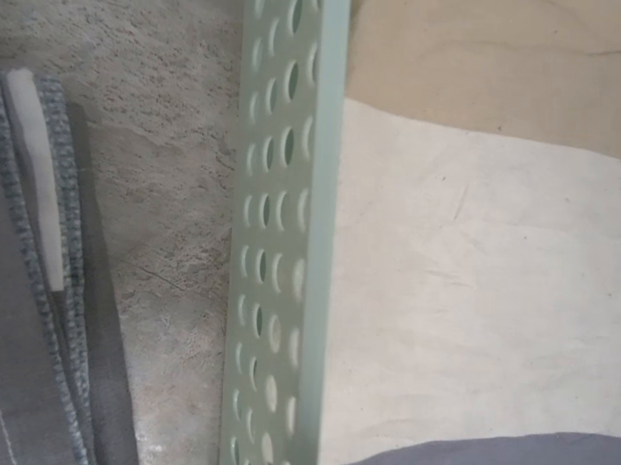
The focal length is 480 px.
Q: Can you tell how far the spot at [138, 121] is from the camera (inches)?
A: ~5.8 inches.
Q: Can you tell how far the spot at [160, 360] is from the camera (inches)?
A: ~6.2 inches.
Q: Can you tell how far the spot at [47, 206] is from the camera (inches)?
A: ~4.7 inches.
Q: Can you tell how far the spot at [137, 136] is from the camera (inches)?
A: ~5.8 inches.
